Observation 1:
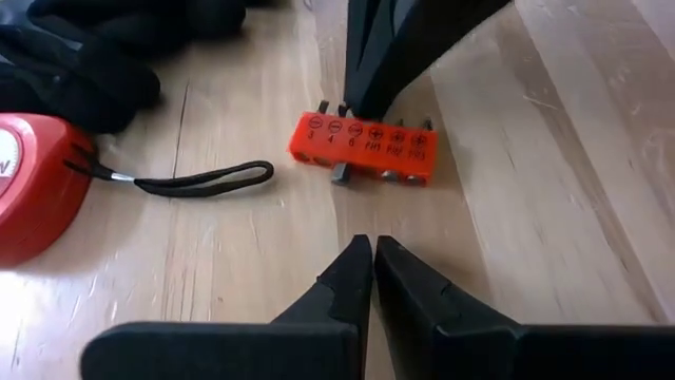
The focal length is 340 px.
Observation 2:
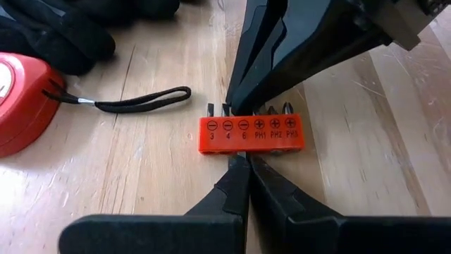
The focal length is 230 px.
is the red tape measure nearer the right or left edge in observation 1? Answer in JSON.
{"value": "left"}
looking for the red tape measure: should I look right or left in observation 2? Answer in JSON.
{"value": "left"}
